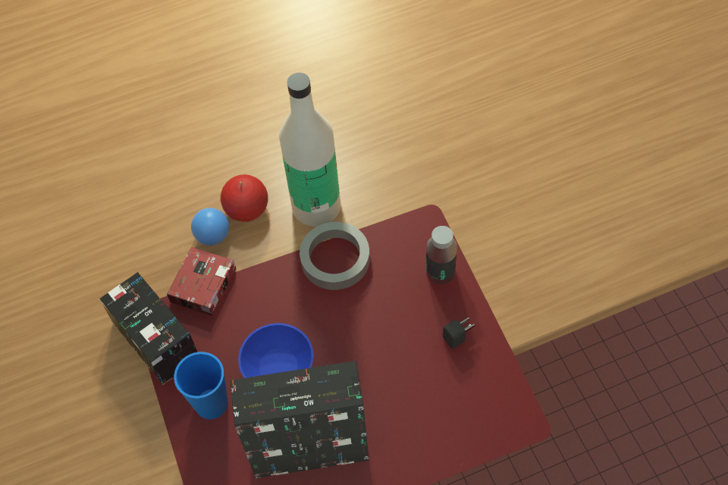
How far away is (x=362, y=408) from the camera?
1242mm

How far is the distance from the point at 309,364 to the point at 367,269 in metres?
0.186

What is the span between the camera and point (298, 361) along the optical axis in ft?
4.848

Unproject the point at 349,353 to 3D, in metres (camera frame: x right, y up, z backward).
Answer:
(-0.020, -0.158, -1.487)

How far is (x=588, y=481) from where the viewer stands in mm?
2071

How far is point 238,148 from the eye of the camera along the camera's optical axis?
1.677m

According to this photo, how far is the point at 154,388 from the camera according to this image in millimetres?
1471

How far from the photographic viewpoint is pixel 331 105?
1715 mm

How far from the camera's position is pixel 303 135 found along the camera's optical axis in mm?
1417

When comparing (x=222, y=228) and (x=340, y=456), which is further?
(x=222, y=228)

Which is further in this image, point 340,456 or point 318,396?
point 340,456

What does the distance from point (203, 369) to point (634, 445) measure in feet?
3.464

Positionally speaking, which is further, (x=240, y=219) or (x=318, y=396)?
(x=240, y=219)

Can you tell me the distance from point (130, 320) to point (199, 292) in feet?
0.387

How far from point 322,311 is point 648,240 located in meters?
0.500

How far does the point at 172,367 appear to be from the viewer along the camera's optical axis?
1455 mm

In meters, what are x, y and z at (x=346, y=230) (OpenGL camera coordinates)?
(-0.026, 0.018, -1.563)
